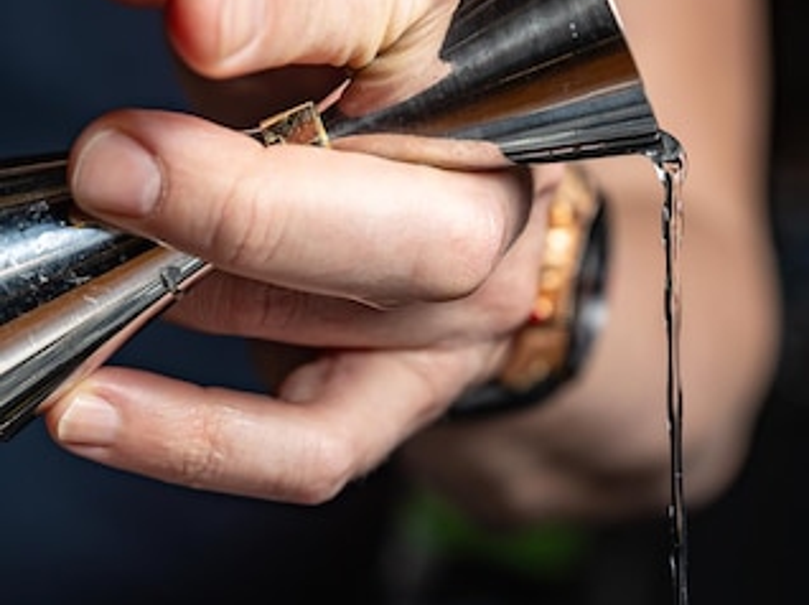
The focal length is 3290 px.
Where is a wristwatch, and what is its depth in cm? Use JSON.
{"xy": [555, 306], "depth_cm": 68.0}
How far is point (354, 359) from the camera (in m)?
0.63
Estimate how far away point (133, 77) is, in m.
0.88
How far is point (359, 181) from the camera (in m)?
0.53
